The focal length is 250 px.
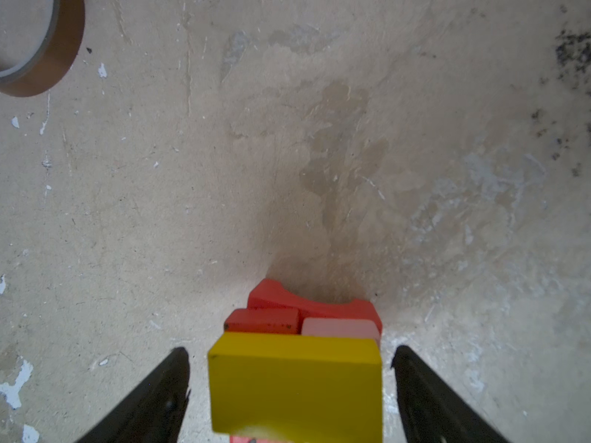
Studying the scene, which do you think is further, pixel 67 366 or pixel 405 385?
pixel 67 366

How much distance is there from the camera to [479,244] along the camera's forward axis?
0.424ft

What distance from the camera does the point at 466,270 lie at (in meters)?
0.13

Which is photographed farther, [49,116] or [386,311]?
[49,116]

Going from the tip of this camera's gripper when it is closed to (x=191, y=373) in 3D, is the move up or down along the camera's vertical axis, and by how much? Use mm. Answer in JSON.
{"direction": "down", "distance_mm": 36}

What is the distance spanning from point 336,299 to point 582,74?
157 mm

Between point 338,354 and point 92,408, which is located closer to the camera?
point 338,354

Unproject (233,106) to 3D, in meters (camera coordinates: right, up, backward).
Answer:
(-0.036, 0.062, -0.143)

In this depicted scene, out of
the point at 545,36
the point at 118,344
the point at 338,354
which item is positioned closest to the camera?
the point at 338,354

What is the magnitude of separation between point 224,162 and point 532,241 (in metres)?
0.17

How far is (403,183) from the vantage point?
5.24 inches

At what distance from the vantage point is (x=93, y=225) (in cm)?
15.6

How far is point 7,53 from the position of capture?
0.16m

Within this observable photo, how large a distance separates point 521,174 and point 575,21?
2.81 inches

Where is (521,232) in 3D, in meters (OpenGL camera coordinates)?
(0.112, -0.005, -0.127)

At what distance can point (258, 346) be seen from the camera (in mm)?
89

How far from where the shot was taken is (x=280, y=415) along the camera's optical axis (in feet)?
0.28

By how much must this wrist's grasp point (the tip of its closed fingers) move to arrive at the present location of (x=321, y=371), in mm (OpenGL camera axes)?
(12, 4, 12)

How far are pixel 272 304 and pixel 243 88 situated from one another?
112mm

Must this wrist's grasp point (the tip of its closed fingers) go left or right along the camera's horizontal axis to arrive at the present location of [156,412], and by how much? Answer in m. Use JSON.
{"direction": "left", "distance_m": 0.039}

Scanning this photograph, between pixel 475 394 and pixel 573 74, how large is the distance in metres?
0.16

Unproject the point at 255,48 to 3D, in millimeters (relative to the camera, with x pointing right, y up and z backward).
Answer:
(-23, 92, -141)

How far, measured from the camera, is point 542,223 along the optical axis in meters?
0.13

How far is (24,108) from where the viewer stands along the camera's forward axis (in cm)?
16.1

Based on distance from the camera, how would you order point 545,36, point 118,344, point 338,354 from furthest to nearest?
1. point 118,344
2. point 545,36
3. point 338,354

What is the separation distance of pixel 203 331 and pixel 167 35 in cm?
16.8

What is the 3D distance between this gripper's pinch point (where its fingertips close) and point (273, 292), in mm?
34
